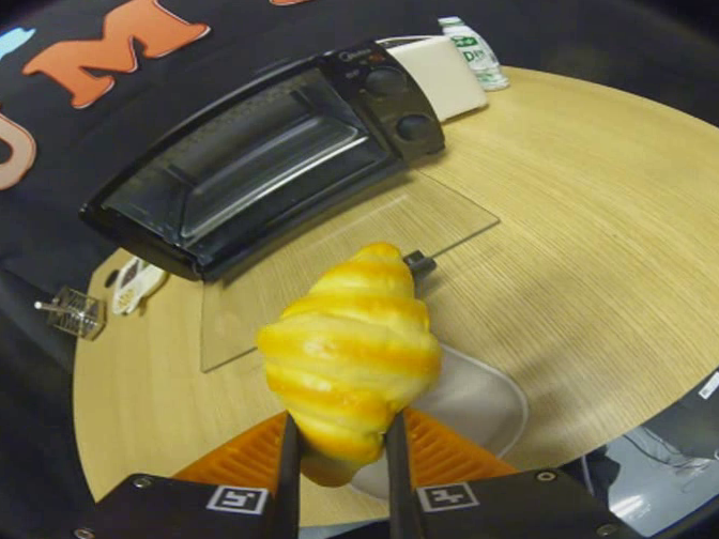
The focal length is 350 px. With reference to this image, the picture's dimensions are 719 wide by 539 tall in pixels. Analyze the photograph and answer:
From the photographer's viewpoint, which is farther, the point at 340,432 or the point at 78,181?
the point at 78,181

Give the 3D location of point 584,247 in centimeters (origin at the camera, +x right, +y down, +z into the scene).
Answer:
(17.0, -2.2, 22.6)

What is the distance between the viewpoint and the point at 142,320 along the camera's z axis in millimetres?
452

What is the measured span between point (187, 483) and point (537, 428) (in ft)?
0.62

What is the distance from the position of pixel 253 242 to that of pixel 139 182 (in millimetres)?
146

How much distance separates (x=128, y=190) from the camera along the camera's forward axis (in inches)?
11.21

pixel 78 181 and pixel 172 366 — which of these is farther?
pixel 78 181

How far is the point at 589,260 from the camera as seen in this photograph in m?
0.22

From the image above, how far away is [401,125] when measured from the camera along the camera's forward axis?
30.9 cm

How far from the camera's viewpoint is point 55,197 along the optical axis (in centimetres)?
55.0

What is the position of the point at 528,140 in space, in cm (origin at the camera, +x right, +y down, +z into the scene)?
(18.3, -16.3, 32.6)

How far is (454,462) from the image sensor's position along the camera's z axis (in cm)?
8.9

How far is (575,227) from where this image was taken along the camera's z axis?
0.788 ft

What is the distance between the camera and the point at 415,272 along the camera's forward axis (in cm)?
24.5

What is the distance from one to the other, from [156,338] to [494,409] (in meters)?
0.42

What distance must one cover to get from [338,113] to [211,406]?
36.9 cm

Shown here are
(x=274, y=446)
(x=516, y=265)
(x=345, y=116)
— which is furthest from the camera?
(x=345, y=116)

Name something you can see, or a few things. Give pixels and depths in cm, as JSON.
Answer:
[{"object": "pale wooden counter", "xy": [613, 248], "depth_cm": 21.3}, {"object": "croissant", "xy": [351, 354], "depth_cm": 11.5}, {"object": "toaster oven", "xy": [265, 157], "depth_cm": 39.3}]
